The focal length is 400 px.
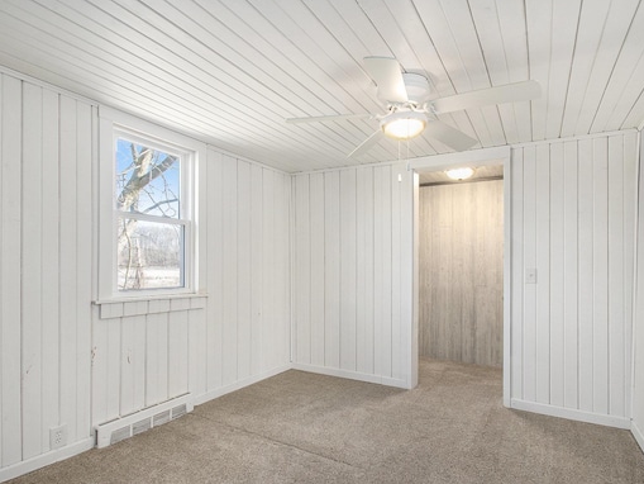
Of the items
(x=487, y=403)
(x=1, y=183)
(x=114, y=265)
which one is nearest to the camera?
(x=1, y=183)

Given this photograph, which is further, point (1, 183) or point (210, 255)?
point (210, 255)

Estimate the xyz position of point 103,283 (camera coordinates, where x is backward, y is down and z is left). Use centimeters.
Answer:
(-282, 29, 155)

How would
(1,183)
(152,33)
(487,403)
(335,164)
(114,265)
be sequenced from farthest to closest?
(335,164)
(487,403)
(114,265)
(1,183)
(152,33)

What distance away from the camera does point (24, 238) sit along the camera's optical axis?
2.44 m

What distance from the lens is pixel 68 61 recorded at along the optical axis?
7.37 feet

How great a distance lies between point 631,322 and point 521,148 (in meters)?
1.68

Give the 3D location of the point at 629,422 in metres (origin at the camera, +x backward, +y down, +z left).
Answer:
(-3.09, 1.41, -2.41)

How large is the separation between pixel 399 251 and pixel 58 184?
9.96ft

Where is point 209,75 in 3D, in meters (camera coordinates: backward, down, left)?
(-2.37, -0.98, 0.66)

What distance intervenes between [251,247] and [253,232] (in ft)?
0.56

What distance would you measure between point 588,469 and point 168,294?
3.26 m

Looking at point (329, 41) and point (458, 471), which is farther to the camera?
point (458, 471)

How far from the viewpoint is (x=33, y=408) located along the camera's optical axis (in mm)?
2432

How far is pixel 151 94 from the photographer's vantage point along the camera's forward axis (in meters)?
2.65

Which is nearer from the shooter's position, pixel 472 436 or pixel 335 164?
pixel 472 436

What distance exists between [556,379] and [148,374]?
340cm

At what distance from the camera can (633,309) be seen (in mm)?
3118

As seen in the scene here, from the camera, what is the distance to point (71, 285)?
266 cm

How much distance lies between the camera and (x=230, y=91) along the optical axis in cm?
259

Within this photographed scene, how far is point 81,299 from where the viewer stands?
2706 millimetres

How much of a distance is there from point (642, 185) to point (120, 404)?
4.19 m

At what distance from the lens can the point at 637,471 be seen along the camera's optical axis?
244cm
